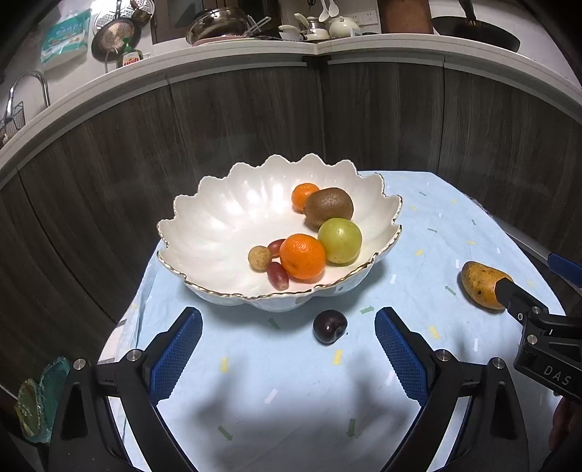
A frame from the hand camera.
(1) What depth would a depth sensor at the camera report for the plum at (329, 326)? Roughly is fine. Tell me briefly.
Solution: The camera is 7 inches from the plum at (329, 326).
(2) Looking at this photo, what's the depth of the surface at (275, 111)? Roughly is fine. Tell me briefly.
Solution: Its depth is about 21 inches.
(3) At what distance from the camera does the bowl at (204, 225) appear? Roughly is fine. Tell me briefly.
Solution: I'd say 12 inches.
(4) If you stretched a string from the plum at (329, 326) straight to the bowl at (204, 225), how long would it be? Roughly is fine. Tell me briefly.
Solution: About 9 inches.
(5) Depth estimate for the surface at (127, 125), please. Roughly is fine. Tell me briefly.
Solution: It's 12 inches away.
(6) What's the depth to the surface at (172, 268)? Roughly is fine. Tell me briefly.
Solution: About 7 inches.
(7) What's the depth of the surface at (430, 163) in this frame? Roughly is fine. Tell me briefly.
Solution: Approximately 17 inches.
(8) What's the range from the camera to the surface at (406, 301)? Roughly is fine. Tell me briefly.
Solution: 8 inches.
